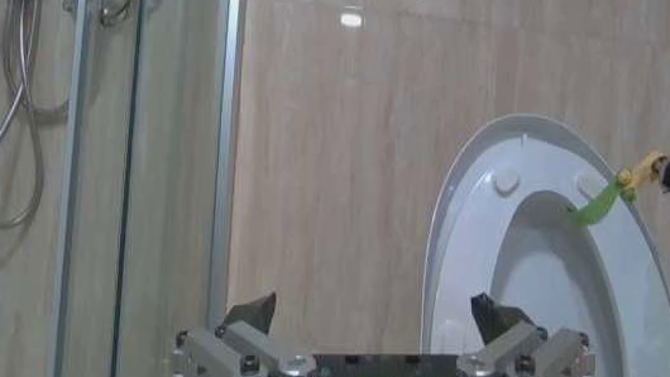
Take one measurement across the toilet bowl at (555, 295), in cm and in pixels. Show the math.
Real size ≈ 35.9 cm
Opposite edges: (425, 295), (668, 295)
Size in the image = 668 − 425 = 243 px
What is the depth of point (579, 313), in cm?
66.0
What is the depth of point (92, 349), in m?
0.538
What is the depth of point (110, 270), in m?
0.564
